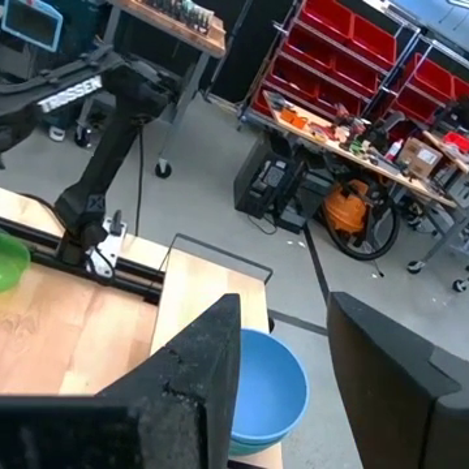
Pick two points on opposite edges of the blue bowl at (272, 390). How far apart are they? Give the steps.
Physical span ≈ 12.2 cm
Opposite edges: (267, 445), (277, 341)
Span in pixels = √((277 - 267)² + (445 - 341)²) = 104 px
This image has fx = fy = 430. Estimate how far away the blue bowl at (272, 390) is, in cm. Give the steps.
Distance from the camera = focal length · physical span / span in pixels = 430 · 12.2 / 104 = 50.4 cm
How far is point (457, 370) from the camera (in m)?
0.07
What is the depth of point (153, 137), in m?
3.48
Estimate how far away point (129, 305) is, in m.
0.83
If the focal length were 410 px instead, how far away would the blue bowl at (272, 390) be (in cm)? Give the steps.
Distance from the camera = focal length · physical span / span in pixels = 410 · 12.2 / 104 = 48.1 cm
